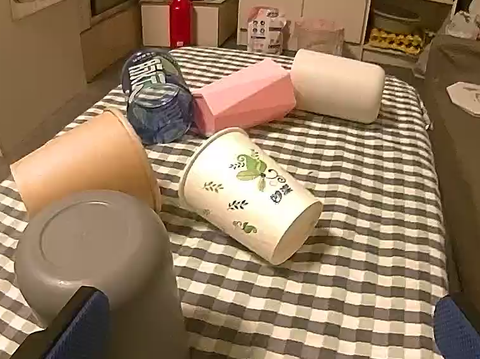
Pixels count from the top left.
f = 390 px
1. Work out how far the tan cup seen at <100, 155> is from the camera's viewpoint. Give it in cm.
23.4
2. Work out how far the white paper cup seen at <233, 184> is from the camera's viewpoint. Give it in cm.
24.7
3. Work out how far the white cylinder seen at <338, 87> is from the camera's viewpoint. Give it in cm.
40.8
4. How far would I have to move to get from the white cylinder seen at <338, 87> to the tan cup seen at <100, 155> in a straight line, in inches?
10.4
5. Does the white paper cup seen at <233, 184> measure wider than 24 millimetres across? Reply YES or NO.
YES.
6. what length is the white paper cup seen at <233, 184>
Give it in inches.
3.7
